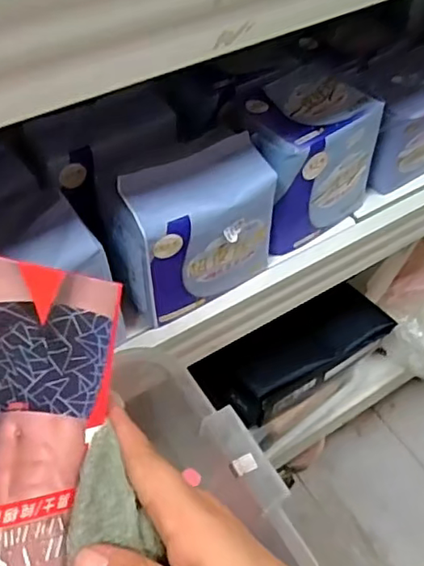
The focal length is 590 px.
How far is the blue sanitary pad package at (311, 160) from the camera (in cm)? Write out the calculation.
Edge pixels: (302, 65), (301, 245)
Real size ≈ 16.9 cm
Size in pixels = √((302 − 301)² + (245 − 65)²) = 180 px
Depth = focal length × real size / size in pixels = 590 × 16.9 / 180 = 55.4 cm
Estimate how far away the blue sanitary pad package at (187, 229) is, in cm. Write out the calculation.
Edge pixels: (119, 245), (276, 189)
Real size ≈ 13.6 cm
Size in pixels = √((276 − 119)² + (245 − 189)²) = 167 px
Depth = focal length × real size / size in pixels = 590 × 13.6 / 167 = 48.0 cm
